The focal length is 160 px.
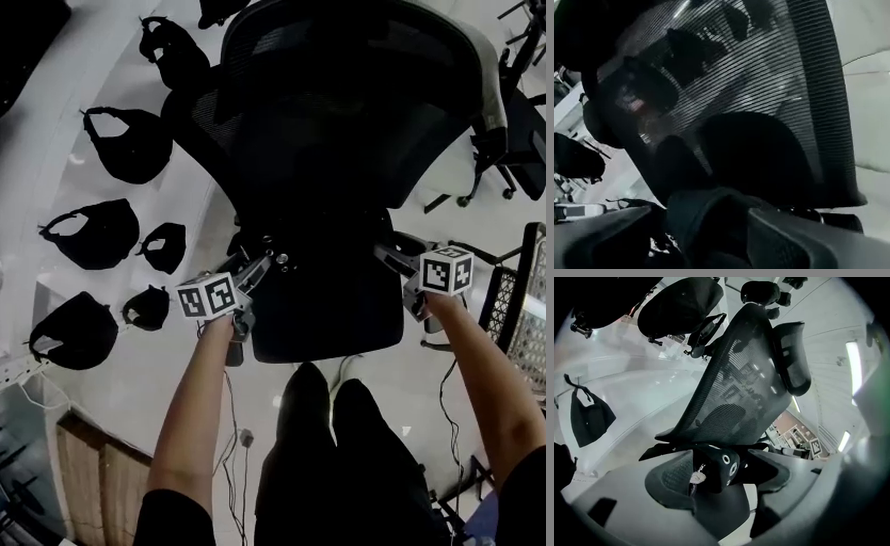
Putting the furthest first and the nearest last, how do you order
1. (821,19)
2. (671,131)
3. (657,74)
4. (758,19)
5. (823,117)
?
1. (671,131)
2. (657,74)
3. (823,117)
4. (758,19)
5. (821,19)

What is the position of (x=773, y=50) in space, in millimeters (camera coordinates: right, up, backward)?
(61, 95, -166)

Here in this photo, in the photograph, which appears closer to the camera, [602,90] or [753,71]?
[753,71]

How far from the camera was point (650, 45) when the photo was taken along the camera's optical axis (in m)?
0.22

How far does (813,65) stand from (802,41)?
2.8 centimetres

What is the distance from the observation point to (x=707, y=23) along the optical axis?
17.5cm

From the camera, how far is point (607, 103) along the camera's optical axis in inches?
12.49

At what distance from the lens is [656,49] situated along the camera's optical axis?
0.22m

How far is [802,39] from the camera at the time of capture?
0.483ft

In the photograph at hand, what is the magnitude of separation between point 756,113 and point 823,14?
0.14m

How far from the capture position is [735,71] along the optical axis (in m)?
0.19

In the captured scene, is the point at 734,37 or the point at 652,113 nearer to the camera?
the point at 734,37

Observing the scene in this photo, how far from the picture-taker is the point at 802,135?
7.79 inches

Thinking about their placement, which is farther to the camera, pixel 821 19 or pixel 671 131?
pixel 671 131

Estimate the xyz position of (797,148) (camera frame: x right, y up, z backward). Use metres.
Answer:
(0.105, -0.020, -0.209)

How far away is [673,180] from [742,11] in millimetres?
329

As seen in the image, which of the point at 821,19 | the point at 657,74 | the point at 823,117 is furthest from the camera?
the point at 657,74

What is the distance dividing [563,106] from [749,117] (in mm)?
619

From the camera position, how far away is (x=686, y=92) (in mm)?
233

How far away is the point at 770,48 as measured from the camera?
165 mm

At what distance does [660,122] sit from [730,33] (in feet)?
0.64

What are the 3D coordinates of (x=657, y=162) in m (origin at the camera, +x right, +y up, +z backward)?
(-0.143, -0.063, -0.325)

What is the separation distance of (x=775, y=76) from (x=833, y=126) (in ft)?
0.31
